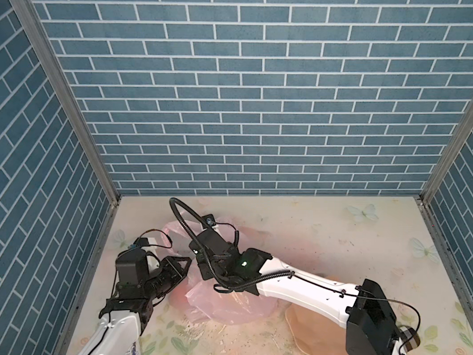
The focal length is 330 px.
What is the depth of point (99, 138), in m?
1.075
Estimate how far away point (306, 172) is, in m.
1.190
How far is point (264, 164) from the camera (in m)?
1.155
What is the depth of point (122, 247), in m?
1.086
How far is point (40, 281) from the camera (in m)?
0.850
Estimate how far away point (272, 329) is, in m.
0.908
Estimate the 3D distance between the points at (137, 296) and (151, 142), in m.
0.598
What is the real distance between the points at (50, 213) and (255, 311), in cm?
61.8
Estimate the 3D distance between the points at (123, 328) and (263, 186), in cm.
79.8
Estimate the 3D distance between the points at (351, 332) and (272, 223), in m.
0.680
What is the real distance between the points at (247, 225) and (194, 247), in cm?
52.0
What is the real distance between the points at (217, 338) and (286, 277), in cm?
41.1
